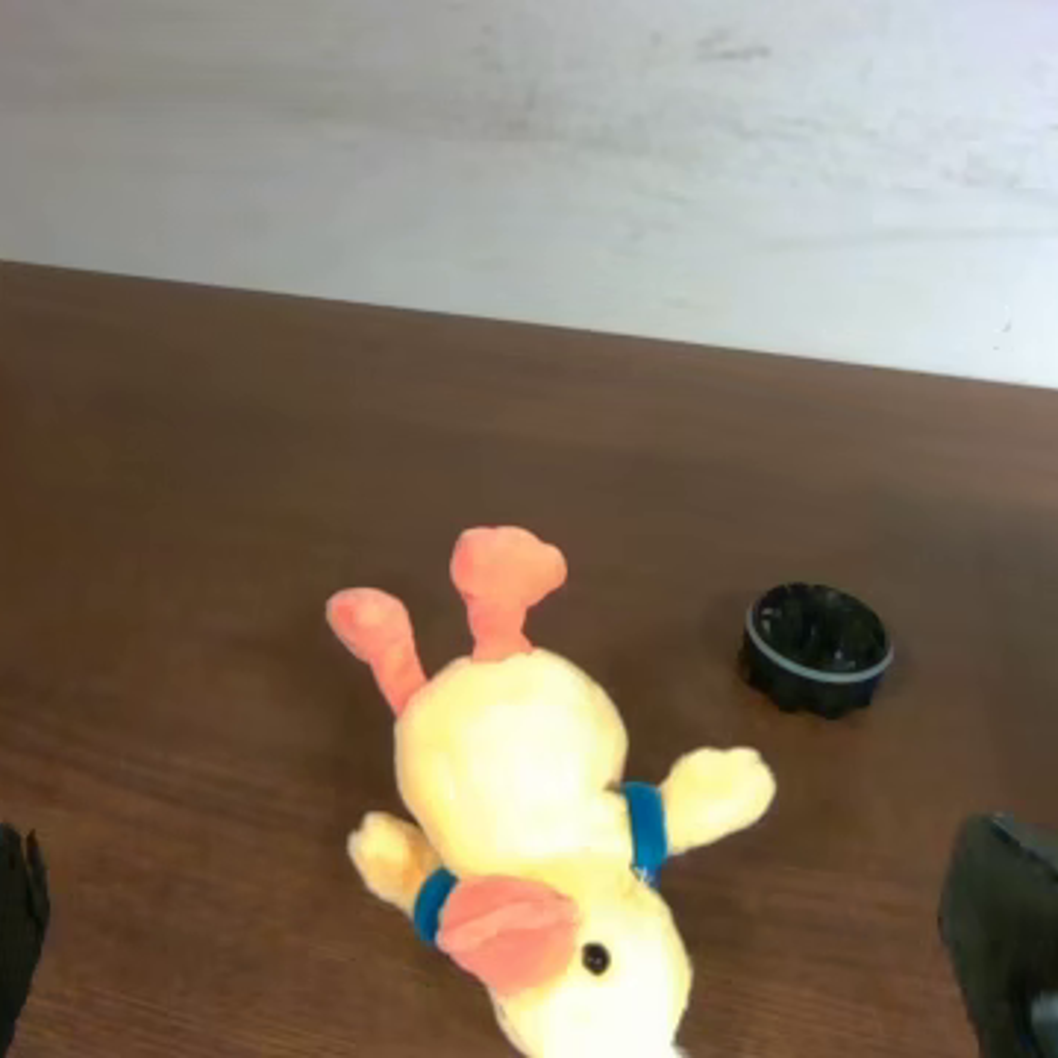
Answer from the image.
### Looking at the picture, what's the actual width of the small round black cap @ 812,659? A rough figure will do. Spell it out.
Fifty-one millimetres.

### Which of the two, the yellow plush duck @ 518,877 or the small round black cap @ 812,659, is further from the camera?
The small round black cap.

